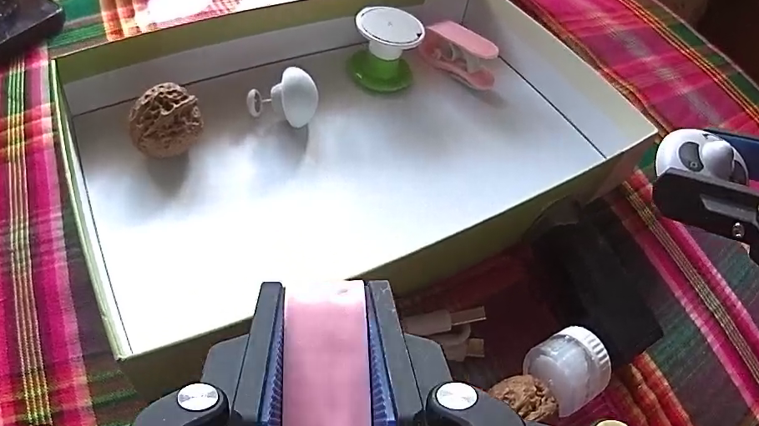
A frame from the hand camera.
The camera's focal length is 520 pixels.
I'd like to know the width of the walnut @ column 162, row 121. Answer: My estimate is 1.2 inches.
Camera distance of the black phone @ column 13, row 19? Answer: The black phone @ column 13, row 19 sits about 10.3 inches away.
